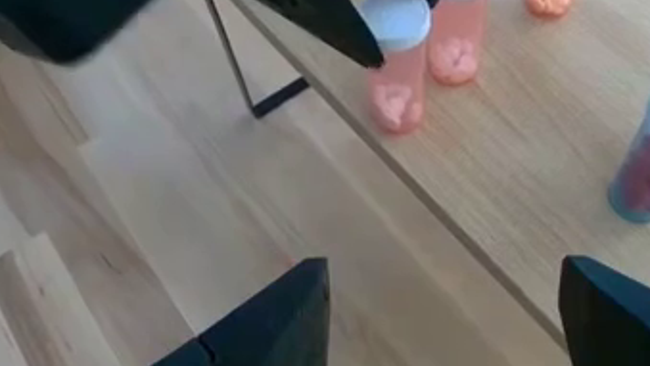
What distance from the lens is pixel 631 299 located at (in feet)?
0.267

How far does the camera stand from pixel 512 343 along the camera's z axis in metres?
0.359

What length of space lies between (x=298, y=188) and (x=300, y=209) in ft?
0.054

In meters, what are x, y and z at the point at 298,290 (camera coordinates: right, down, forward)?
(-0.004, 0.016, 0.092)

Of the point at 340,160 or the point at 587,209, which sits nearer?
the point at 587,209

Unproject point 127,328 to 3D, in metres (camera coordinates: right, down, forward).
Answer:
(-0.118, 0.089, 0.394)

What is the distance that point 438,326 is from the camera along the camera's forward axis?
0.369 m

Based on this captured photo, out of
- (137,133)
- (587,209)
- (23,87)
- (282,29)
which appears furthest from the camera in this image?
(23,87)

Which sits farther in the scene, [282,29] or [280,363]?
[282,29]

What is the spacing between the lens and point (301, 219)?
16.41 inches

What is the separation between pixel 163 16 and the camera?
0.526 m

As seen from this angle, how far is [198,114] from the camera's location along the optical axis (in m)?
0.471

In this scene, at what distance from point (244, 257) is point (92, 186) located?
0.125m

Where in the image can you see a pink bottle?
(395, 89)

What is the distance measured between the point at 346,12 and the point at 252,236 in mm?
237

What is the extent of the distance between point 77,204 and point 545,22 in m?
0.328

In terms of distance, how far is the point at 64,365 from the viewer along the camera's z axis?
0.388 m

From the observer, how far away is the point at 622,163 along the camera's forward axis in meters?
0.225
